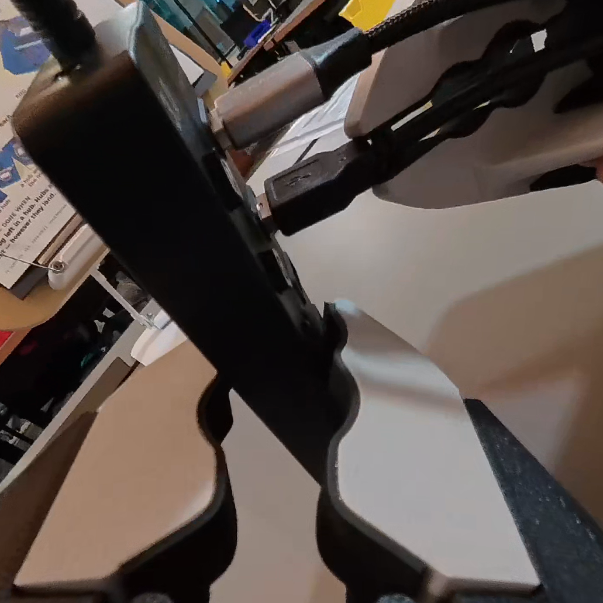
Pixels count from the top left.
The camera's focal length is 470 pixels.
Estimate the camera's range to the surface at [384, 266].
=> 32.6 centimetres
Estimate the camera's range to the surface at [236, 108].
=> 9.7 centimetres
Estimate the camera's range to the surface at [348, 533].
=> 6.7 centimetres
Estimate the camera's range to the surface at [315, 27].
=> 265.9 centimetres
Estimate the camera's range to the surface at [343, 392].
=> 10.0 centimetres
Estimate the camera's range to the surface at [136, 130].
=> 7.0 centimetres
